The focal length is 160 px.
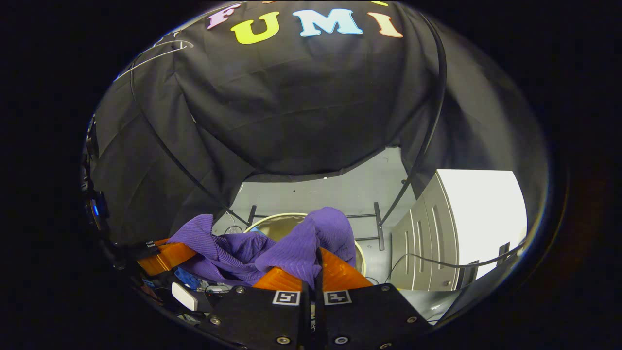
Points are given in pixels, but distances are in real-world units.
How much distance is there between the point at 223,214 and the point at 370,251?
1169 millimetres

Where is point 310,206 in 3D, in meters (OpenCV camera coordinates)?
(-0.009, 0.225, 1.105)

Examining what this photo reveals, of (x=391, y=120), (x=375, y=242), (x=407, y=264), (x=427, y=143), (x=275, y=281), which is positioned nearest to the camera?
(x=275, y=281)

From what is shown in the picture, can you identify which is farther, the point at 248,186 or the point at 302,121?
the point at 248,186

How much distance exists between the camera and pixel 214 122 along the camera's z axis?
0.834m

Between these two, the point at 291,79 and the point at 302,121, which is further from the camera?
the point at 302,121

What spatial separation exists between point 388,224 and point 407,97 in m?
0.963

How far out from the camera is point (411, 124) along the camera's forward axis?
939mm

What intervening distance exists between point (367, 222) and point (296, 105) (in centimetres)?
91.6

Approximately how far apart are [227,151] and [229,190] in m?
0.430

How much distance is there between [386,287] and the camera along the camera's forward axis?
6.0 cm

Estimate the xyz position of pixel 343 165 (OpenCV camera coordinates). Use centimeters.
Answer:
(26.2, -13.0, 126.3)

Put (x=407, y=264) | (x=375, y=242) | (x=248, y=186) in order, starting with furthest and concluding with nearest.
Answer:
(x=248, y=186) > (x=375, y=242) > (x=407, y=264)

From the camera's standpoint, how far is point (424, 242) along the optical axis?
0.349 m

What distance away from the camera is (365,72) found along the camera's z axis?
65.6 cm

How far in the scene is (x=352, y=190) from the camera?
3.657 ft

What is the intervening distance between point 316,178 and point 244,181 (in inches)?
26.48

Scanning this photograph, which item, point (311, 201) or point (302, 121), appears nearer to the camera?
point (302, 121)

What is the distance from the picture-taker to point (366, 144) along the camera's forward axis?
111.8 centimetres

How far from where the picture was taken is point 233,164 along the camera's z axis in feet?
3.738

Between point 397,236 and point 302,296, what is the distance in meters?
0.741

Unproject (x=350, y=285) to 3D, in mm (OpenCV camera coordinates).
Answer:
(24, 75, 74)

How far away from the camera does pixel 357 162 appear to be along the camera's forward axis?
125.0cm
